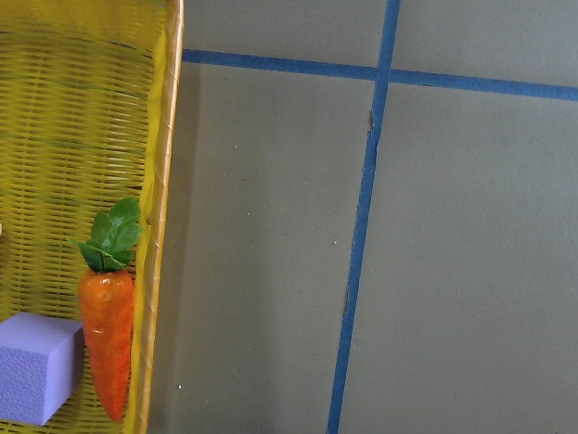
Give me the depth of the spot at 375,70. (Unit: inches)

13.3 inches

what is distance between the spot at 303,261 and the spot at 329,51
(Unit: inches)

6.7 inches

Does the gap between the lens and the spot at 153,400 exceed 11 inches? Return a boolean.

true

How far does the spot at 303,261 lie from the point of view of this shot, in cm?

36.3 centimeters

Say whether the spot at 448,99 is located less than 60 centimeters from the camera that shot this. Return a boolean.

true

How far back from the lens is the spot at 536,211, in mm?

344 millimeters

